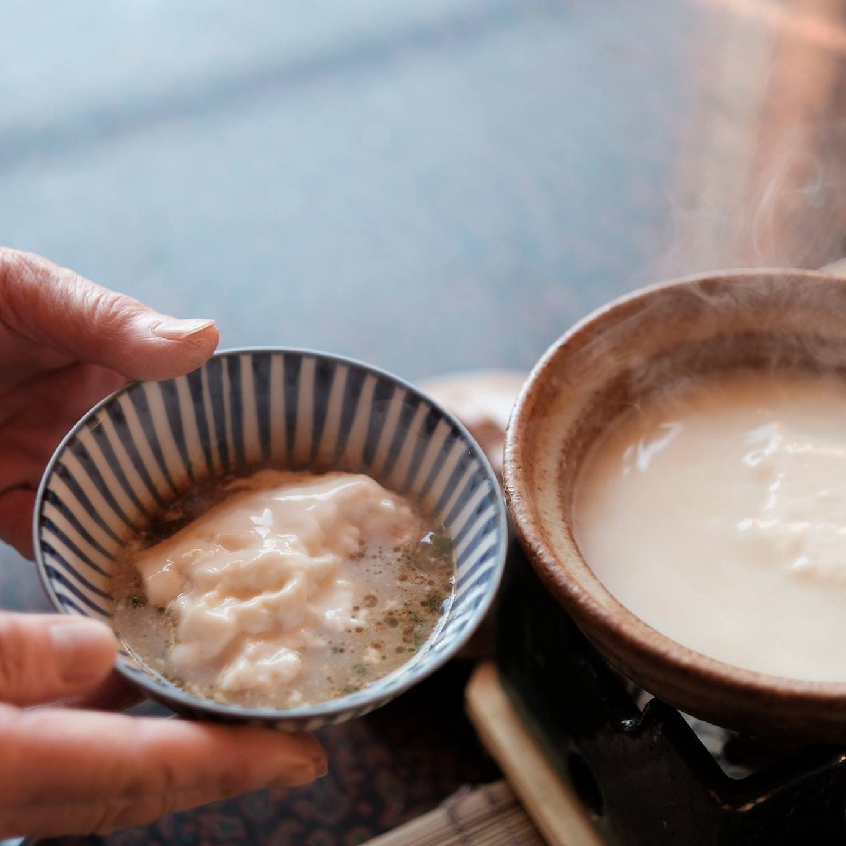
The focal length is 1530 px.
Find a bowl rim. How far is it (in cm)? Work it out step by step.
Pixel: (338, 700)
Opposite edges: (33, 525), (497, 590)
Apparent span = √((497 − 33)² + (590 − 525)²) = 469 px
Real span ≈ 11.0 cm
Depth = focal length × real span / apparent span = 1530 × 11.0 / 469 = 35.9 cm
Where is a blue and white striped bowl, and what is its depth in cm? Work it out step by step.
Pixel: (254, 439)
Opposite edges: (44, 484), (497, 493)
Apparent span = √((497 − 44)² + (493 − 484)²) = 453 px
Real span ≈ 12.5 cm
Depth = focal length × real span / apparent span = 1530 × 12.5 / 453 = 42.2 cm
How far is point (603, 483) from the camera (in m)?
0.462
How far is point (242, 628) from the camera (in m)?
0.384
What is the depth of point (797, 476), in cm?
45.6
